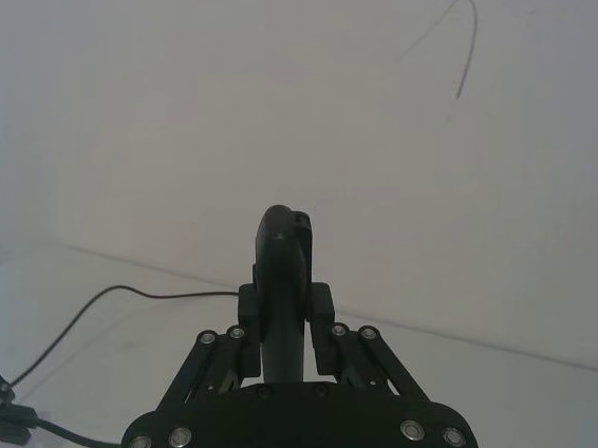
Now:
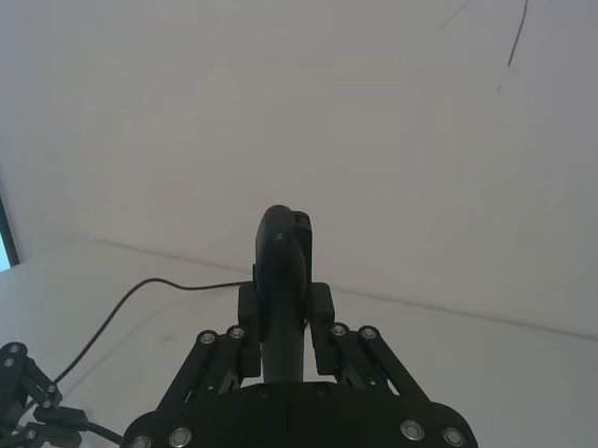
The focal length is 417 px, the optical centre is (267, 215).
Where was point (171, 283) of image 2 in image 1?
[137, 291]
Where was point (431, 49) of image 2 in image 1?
[389, 77]
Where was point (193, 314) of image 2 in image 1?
[158, 322]
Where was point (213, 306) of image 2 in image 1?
[180, 315]
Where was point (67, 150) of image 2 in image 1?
[44, 157]
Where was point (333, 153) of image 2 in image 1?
[298, 170]
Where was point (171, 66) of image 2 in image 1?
[148, 80]
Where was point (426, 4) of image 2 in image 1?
[384, 36]
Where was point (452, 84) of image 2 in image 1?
[408, 110]
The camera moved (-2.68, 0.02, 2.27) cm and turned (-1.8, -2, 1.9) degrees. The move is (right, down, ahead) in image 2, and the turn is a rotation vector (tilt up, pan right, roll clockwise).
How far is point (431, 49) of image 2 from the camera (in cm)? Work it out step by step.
Match in image 1: (389, 77)
Lens distortion: small
With the camera's turn undone = (389, 77) rotated by (1.8, 2, -1.9) degrees = (401, 56)
Disparity in x = 401 - 431 = -30 px
Pixels from centre = 401 - 267 = 134 px
Depth = (focal length * move right - pixels from centre * move ahead) / disparity = (417 * (-2.68) - 134 * 2.27) / (-30) = (-1117.56 - 304.18) / (-30) = -1421.74 / (-30) = 47.4 cm
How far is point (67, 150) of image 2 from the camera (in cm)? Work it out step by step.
Match in image 1: (44, 157)
Lens distortion: small
With the camera's turn undone = (44, 157) rotated by (1.8, 2, -1.9) degrees = (59, 152)
Disparity in x = 59 - 67 = -8 px, too small to triangulate
Depth by eye ≈ 83.5 cm
